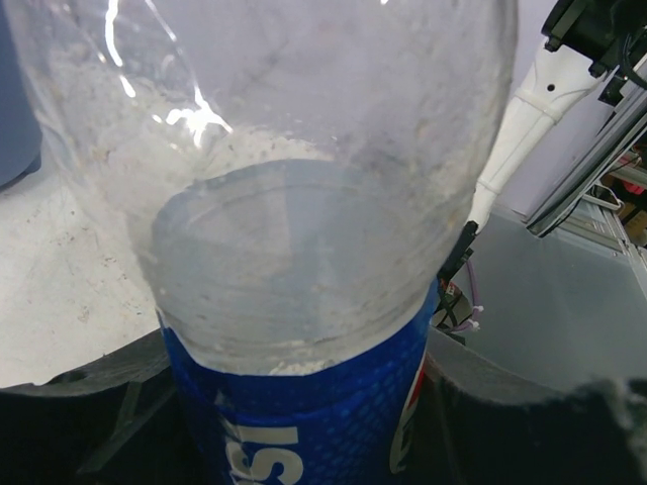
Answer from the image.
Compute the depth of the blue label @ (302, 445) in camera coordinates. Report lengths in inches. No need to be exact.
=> 2 inches
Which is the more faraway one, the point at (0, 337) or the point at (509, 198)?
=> the point at (509, 198)
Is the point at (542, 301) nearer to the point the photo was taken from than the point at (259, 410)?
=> nope
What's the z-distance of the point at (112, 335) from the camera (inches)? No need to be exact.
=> 17 inches
